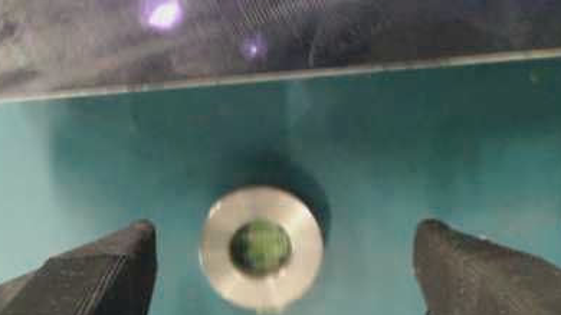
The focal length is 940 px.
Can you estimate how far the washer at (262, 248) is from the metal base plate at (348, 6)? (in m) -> It comes to 0.054 metres.
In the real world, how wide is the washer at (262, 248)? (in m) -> 0.024 metres wide.
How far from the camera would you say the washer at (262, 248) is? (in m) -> I'd say 0.183 metres.
